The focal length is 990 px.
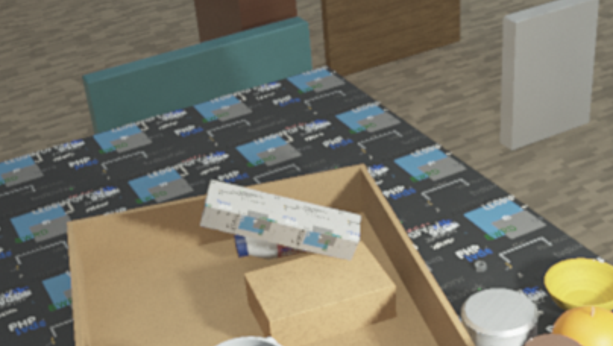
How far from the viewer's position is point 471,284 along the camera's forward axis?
3.991 ft

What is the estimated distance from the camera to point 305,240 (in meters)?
1.174

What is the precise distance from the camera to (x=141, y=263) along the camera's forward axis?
51.51 inches

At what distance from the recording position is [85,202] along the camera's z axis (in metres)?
1.461

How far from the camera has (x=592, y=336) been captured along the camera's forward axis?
3.330ft

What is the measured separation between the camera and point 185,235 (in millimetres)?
1321

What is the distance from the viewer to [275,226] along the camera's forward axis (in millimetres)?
1163

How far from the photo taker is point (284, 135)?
5.214ft
